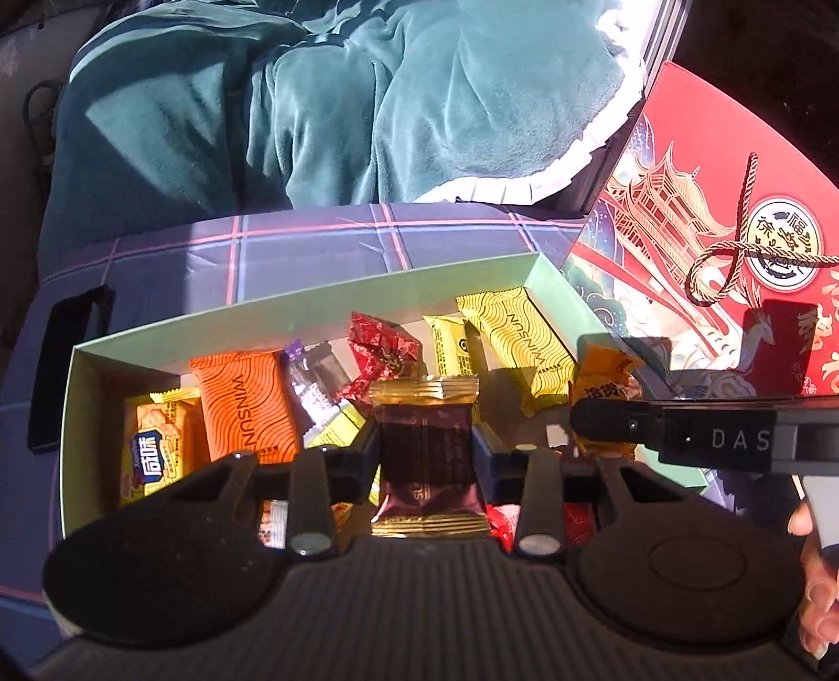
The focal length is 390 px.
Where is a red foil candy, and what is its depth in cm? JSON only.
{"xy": [382, 351], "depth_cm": 26.6}
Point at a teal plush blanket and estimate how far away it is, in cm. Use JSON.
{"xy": [314, 105], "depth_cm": 40.5}
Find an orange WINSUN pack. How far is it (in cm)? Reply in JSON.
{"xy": [243, 403], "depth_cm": 22.6}
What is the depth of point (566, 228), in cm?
46.7
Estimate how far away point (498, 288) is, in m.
0.34
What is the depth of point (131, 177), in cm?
32.2
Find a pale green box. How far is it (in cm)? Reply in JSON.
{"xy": [294, 319], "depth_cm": 26.4}
